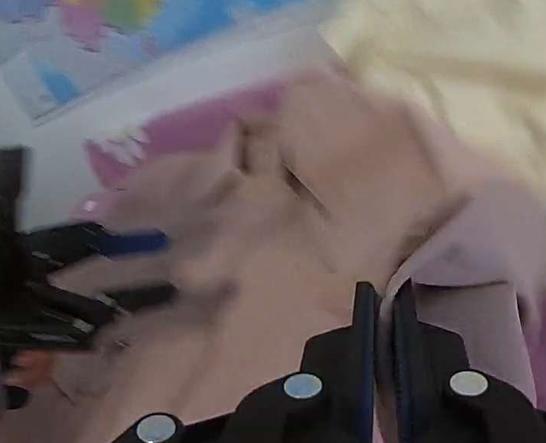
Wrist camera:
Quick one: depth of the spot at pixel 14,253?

The depth at the spot at pixel 14,253 is 30.6 cm.

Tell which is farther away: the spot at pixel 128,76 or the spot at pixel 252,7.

Between the spot at pixel 252,7 and the spot at pixel 128,76, the one that lies farther from the camera is the spot at pixel 128,76.

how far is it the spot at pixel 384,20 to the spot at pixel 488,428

In the real scene, the spot at pixel 384,20 and the spot at pixel 488,428 are separated by 45.0 cm, point to point.

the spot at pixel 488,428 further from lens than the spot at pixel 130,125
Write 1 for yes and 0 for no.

0

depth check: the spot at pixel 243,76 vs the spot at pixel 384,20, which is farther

Measured from the camera, the farther of the spot at pixel 243,76 and the spot at pixel 384,20 is the spot at pixel 243,76.

